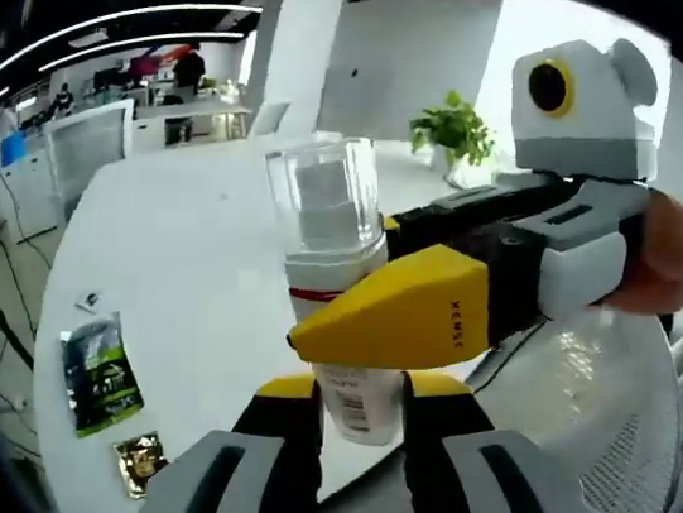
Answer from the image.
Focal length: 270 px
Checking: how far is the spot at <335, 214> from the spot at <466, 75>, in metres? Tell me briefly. 2.91 metres or so.
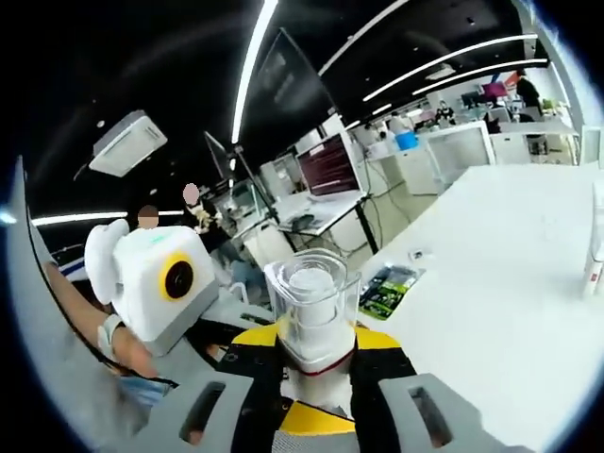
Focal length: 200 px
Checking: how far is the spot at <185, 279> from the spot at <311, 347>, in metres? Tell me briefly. 0.08 metres or so.
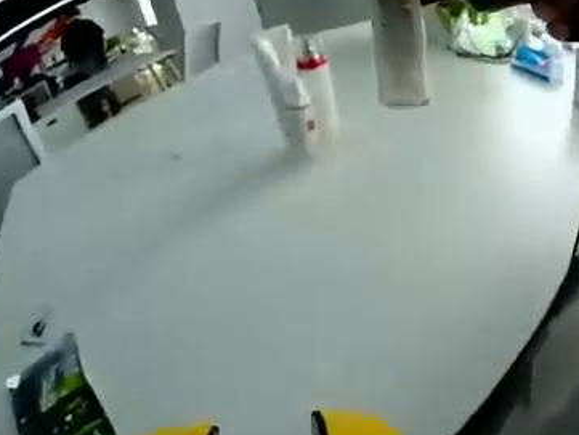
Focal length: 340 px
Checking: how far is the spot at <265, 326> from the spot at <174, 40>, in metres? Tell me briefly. 3.08 metres or so.
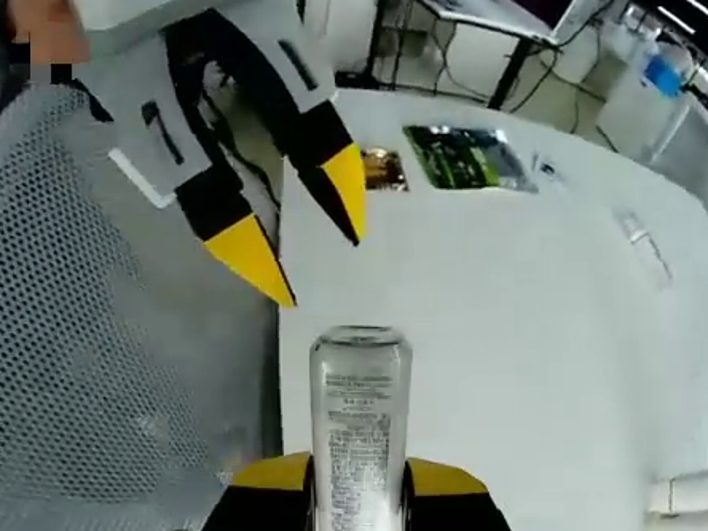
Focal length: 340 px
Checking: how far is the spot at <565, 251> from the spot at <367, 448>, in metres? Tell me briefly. 0.36 metres or so.
